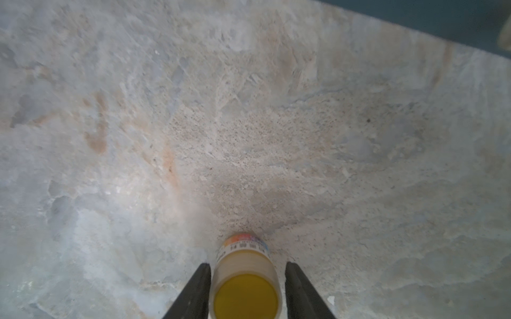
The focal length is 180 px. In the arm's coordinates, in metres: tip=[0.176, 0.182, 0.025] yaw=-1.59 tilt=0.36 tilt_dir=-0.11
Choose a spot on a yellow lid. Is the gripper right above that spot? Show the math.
Yellow lid: pixel (246, 279)
Spot straight below the gripper: (249, 270)
Error right in the picture: about -0.002 m
Error up in the picture: about 0.007 m (measured in the arm's xy plane; from this camera angle, the point appears below the landing spot)
Picture right, in the arm's axes = (cos(yaw), sin(yaw)) = (cos(-1.59), sin(-1.59)) = (-0.019, -1.000)
Picture up, in the arm's axes = (-sin(yaw), cos(yaw)) = (1.000, -0.019)
Move = error right * picture right + error up * picture up = -0.002 * (-0.019, -1.000) + 0.007 * (1.000, -0.019) = (0.007, 0.002) m
New position = tip + move = (0.176, 0.182) + (0.007, 0.002) = (0.183, 0.184) m
Length of the move = sqrt(0.007^2 + 0.002^2) = 0.007 m
Lined up (within 0.02 m)? 0.007 < 0.02, so yes
